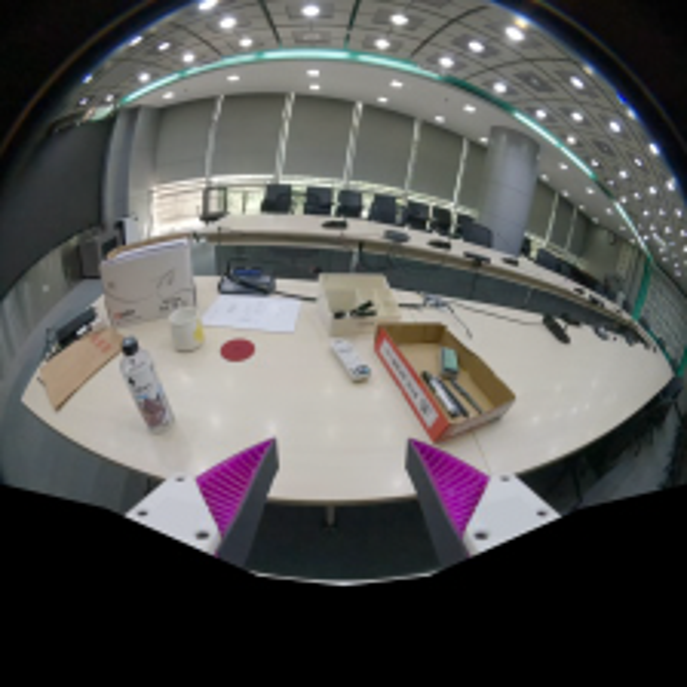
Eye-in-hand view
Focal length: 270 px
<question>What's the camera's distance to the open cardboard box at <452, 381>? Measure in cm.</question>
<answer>64.4</answer>
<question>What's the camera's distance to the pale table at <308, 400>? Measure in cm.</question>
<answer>54.1</answer>
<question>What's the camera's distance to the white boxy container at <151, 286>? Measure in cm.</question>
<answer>62.8</answer>
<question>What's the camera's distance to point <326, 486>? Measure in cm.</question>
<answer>38.8</answer>
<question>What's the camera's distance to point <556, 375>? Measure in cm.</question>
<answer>74.5</answer>
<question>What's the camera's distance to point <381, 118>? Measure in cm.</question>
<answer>399.5</answer>
